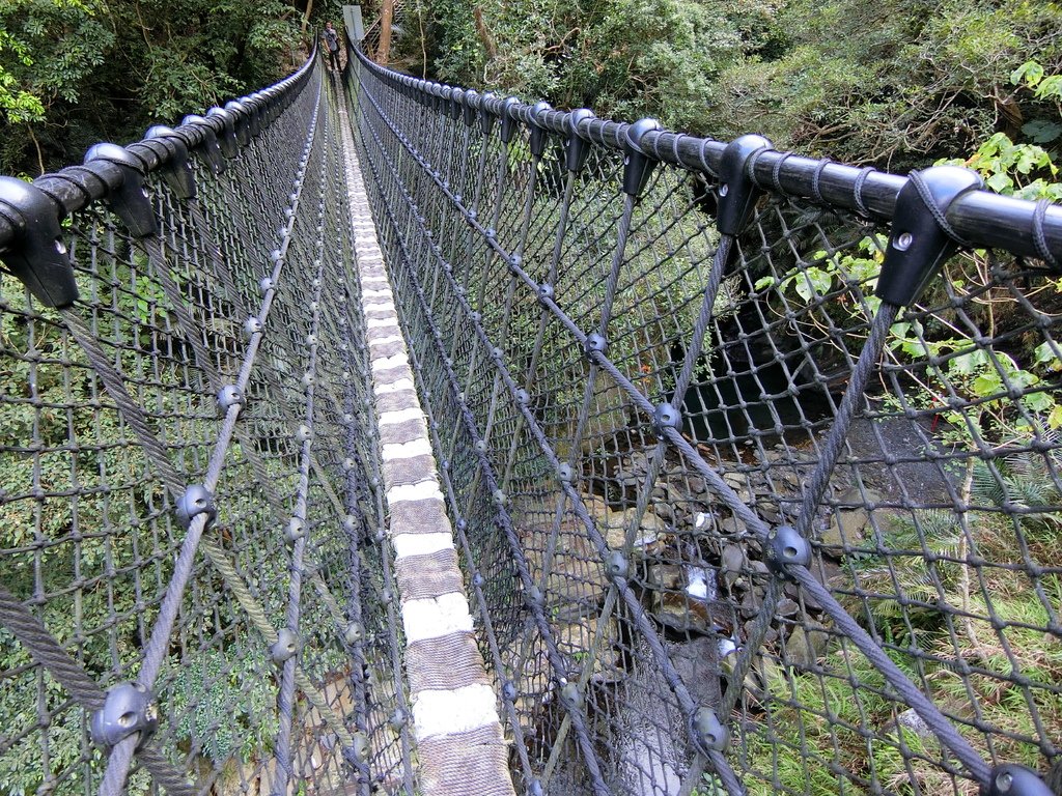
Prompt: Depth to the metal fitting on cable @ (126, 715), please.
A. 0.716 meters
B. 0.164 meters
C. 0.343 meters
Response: A

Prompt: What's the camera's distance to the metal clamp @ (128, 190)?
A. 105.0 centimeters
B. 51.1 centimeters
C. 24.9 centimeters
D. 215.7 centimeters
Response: A

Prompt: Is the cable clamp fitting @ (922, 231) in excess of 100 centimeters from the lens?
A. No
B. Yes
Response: A

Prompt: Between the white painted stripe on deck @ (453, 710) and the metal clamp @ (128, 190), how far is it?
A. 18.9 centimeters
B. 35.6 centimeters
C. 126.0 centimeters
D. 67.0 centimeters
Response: C

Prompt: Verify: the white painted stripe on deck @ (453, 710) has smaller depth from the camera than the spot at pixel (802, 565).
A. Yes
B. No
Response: B

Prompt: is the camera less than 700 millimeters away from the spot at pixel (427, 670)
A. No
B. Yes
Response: A

